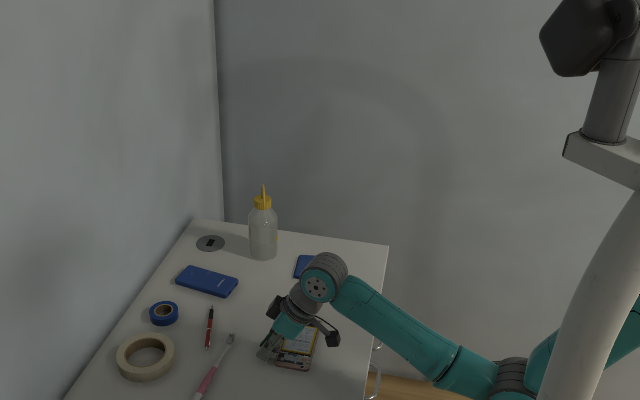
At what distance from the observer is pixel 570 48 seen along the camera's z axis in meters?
0.615

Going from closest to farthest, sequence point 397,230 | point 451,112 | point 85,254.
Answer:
point 85,254
point 451,112
point 397,230

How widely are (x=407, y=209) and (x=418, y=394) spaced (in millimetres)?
723

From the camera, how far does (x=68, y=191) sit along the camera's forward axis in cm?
103.8

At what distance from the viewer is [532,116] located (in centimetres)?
158.1

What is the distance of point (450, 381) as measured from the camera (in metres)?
1.019

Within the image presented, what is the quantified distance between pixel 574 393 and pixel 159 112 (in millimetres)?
1042

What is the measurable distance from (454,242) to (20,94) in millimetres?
1310

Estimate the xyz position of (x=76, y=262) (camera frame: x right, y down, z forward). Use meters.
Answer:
(-0.452, 0.116, 1.095)

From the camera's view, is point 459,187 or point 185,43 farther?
point 459,187

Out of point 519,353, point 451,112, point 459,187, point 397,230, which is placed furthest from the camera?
point 519,353

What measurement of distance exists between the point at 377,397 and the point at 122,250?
116.9 cm

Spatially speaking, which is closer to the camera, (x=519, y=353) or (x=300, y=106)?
(x=300, y=106)

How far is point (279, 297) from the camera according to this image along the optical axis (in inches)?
45.03

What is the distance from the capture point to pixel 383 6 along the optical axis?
1.514 m

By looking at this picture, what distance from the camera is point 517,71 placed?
5.018 ft

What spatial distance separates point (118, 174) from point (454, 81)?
89.4cm

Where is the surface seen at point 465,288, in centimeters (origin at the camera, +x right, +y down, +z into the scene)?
(46.9, 28.5, 190.1)

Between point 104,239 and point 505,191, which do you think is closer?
point 104,239

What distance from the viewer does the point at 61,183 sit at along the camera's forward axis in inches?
39.93

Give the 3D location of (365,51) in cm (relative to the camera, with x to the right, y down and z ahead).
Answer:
(12.2, -39.8, 158.1)

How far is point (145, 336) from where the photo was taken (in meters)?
1.215

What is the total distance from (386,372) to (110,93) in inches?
57.80
